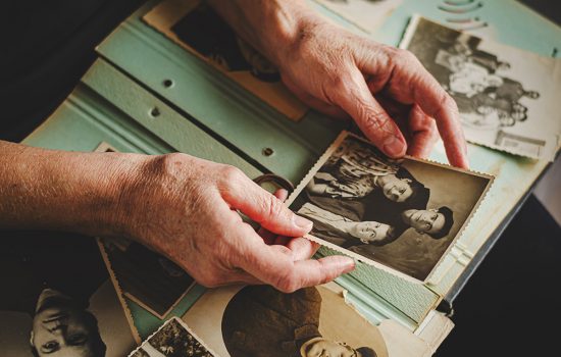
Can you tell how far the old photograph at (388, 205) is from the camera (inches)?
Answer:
Approximately 21.3 in.
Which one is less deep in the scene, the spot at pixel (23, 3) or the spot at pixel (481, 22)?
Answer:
The spot at pixel (23, 3).
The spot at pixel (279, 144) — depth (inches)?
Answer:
Approximately 23.1 in.
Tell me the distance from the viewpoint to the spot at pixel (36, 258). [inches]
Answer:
Approximately 20.9 in.
